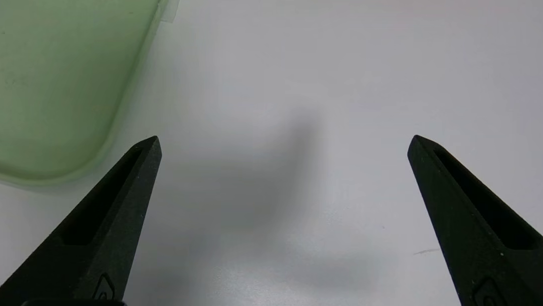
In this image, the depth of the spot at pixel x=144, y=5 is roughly 18.8 cm.
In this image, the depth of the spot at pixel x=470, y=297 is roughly 8.2 cm.
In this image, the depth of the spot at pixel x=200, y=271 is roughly 17.0 cm.
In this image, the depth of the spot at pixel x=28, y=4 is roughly 17.1 cm.
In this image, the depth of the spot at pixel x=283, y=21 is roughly 21.1 cm.
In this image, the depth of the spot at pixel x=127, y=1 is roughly 18.6 cm.
